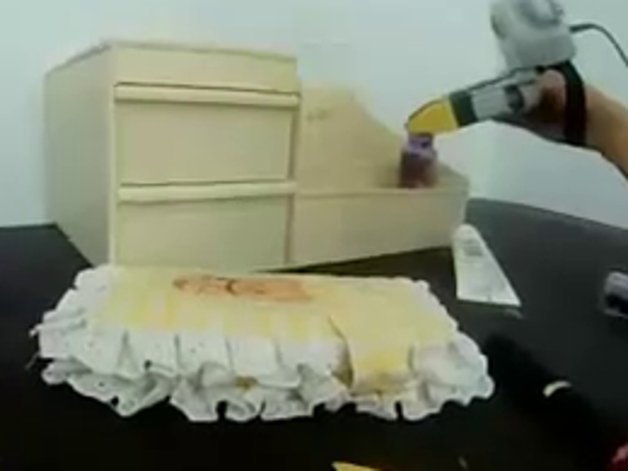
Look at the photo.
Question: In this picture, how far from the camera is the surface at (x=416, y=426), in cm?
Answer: Roughly 17.8 cm.

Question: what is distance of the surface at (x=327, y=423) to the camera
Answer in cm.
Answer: Roughly 17.5 cm.

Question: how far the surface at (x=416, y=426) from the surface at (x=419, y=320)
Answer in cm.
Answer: Roughly 6.6 cm.

